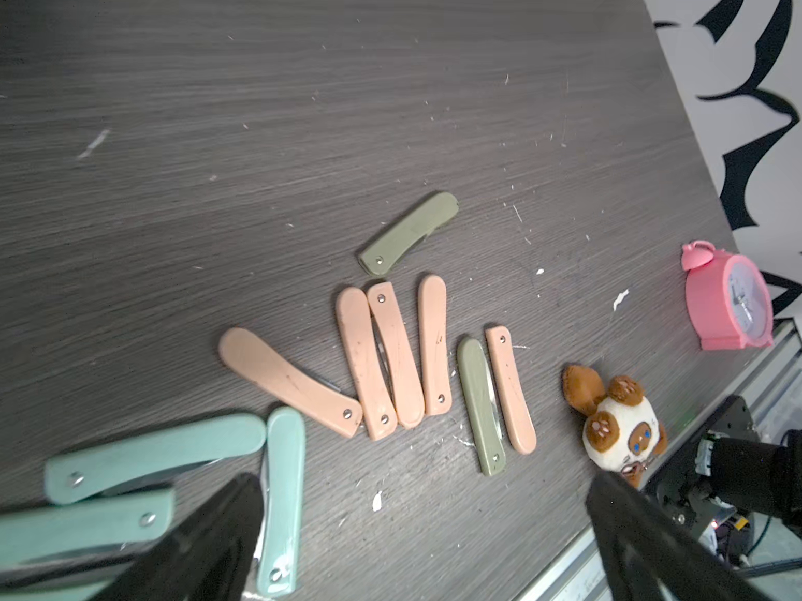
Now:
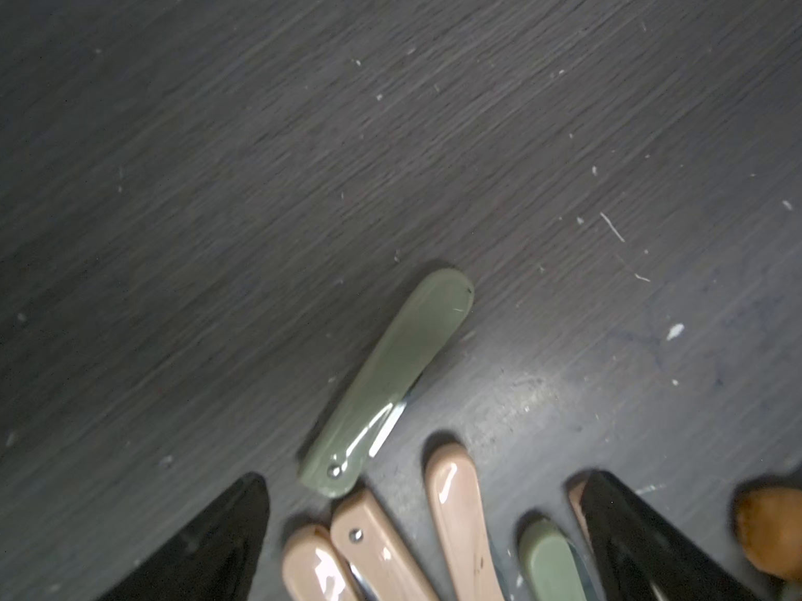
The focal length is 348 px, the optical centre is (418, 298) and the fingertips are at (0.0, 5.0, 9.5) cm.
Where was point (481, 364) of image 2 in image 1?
[453, 247]
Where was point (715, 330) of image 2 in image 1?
[557, 278]
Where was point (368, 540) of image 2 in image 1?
[387, 304]
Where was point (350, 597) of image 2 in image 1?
[371, 330]
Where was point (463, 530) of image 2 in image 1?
[433, 320]
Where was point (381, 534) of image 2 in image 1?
[394, 302]
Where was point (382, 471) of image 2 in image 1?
[394, 281]
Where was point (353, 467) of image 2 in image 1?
[386, 264]
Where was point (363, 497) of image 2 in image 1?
[387, 282]
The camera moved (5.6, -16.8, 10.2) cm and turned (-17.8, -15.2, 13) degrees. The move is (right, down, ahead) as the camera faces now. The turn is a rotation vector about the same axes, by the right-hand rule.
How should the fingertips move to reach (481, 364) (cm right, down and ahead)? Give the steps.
In image 1: (453, 247)
Lens distortion: small
Corrected for the turn = (453, 247) rotated by (17.8, 15.2, -13) degrees = (532, 100)
Disparity in y = 100 - 364 = -264 px
Pixels from centre = 100 - 298 = -198 px
Depth = (focal length × move down - pixels from centre × move ahead) / disparity = (348 × (-16.8) - (-198) × 10.2) / (-264) = (-5846.4 - (-2019.6)) / (-264) = -3826.8 / (-264) = 14.5 cm
Right of the camera ≈ 2.6 cm
Down from the camera ≈ 2.6 cm
From the fingertips = (right, down, depth) - fingertips = (2.6, 2.6, 14.5) - (0.0, 5.0, 9.5) = (2.6, -2.4, 5.0) cm
Between the fingers? no
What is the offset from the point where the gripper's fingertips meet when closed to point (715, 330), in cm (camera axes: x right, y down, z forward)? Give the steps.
In image 1: (557, 278)
Lens distortion: small
Corrected for the turn = (557, 278) rotated by (17.8, 15.2, -13) degrees = (675, 97)
Disparity in y = 97 - 330 = -233 px
Pixels from centre = 97 - 298 = -201 px
Depth = (focal length × move down - pixels from centre × move ahead) / disparity = (348 × (-16.8) - (-201) × 10.2) / (-233) = (-5846.4 - (-2050.2)) / (-233) = -3796.2 / (-233) = 16.3 cm
Right of the camera = (x - centre x) × depth / focal length = (715 - 418) × 16.3 / 348 = 13.9 cm
Down from the camera = (y - centre y) × depth / focal length = (330 - 298) × 16.3 / 348 = 1.5 cm
From the fingertips = (right, down, depth) - fingertips = (13.9, 1.5, 16.3) - (0.0, 5.0, 9.5) = (13.9, -3.5, 6.8) cm
Between the fingers? no
